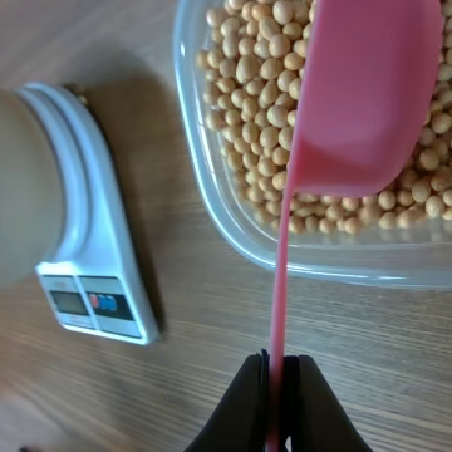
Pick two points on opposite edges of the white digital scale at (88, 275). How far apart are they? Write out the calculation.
Physical span ~ 21.5 cm
Edge pixels: (37, 82), (107, 337)
Span in pixels = sqrt((107 - 37)**2 + (337 - 82)**2) = 264 px
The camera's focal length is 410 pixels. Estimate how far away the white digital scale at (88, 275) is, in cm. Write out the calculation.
Depth = focal length * physical span / span in pixels = 410 * 21.5 / 264 = 33.4 cm
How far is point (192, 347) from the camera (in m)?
0.310
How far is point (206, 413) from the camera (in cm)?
32.0
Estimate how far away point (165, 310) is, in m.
0.320
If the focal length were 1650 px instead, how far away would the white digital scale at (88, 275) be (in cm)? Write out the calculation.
Depth = focal length * physical span / span in pixels = 1650 * 21.5 / 264 = 134.4 cm
